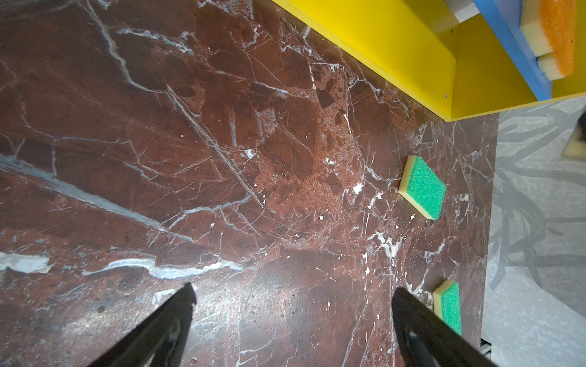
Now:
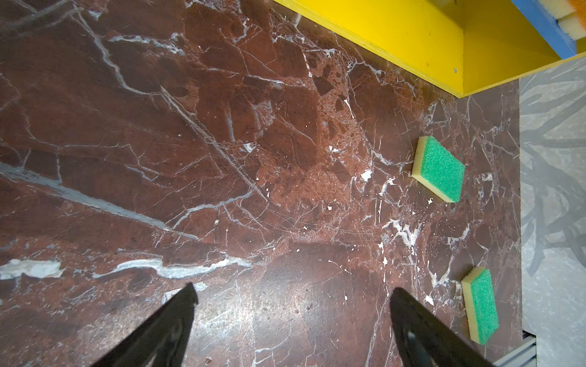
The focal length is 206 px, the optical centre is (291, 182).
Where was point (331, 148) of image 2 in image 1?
[328, 160]
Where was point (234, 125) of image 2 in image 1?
[237, 130]
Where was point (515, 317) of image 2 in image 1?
[476, 326]
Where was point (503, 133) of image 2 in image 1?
[481, 157]
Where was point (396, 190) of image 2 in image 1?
[383, 204]
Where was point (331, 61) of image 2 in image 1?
[334, 75]
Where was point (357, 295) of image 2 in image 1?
[339, 302]
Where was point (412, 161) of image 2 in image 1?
[400, 177]
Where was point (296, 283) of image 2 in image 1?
[284, 289]
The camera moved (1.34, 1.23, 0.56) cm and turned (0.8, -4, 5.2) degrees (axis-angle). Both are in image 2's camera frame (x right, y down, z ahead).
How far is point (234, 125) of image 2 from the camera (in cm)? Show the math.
Same point in image 1: (237, 130)
Lens distortion: small
Without the rotation = (237, 130) rotated by (-0.8, 4, -5.2) degrees = (248, 138)
Shift in x = 248 - 234 = 14 px
Pixels from centre = 248 - 291 = -43 px
Depth = (focal length * move right - pixels from centre * move ahead) / shift = (206 * 1.34 - (-43) * 0.56) / 14 = (276.04 - (-24.08)) / 14 = 300.12 / 14 = 21.4 cm
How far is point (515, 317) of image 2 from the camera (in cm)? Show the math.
Same point in image 1: (476, 326)
Lens distortion: small, but non-square pixels can throw off triangulation
Depth by eye ≈ 50.7 cm
